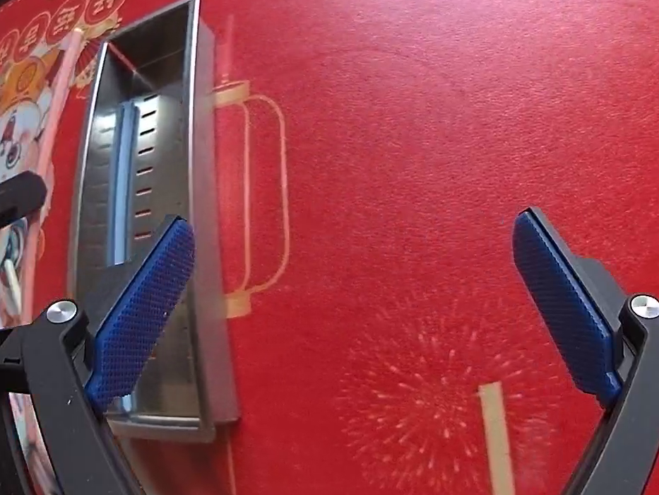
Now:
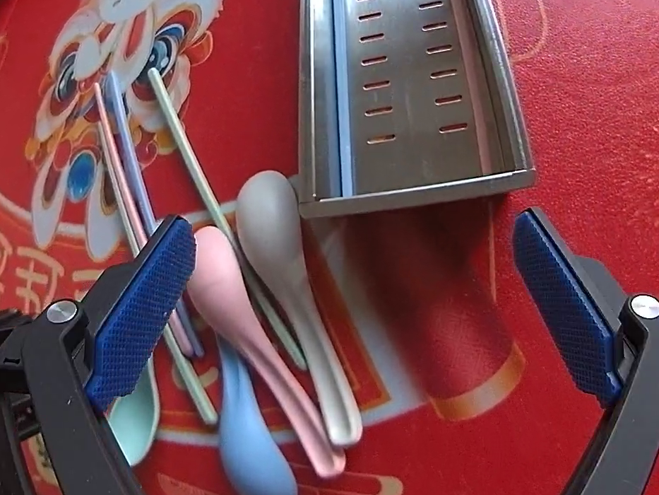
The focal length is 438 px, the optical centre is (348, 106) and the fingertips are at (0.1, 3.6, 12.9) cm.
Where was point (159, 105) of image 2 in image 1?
[13, 294]
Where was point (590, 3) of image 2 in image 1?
[340, 219]
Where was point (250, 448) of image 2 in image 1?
out of view
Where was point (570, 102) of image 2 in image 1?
[300, 339]
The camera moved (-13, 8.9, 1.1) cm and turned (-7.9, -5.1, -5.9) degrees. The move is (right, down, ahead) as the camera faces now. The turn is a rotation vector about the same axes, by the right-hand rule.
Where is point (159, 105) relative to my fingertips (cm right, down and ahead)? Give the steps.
Same point in image 1: (13, 294)
Lens distortion: too large to triangulate
Depth ≈ 28.6 cm
Right of the camera ≈ -13.2 cm
Down from the camera ≈ -0.1 cm
From the fingertips = (right, down, depth) - fingertips = (-13.2, -0.1, 28.6) - (0.1, 3.6, 12.9) = (-13.3, -3.7, 15.7) cm
Would closing now pinch that exact spot? no
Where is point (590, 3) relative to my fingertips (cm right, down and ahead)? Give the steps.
Same point in image 1: (340, 219)
Lens distortion: too large to triangulate
Depth ≈ 22.3 cm
Right of the camera ≈ 14.1 cm
Down from the camera ≈ -6.0 cm
From the fingertips = (right, down, depth) - fingertips = (14.1, -6.0, 22.3) - (0.1, 3.6, 12.9) = (14.0, -9.6, 9.4) cm
Would closing now pinch that exact spot? no
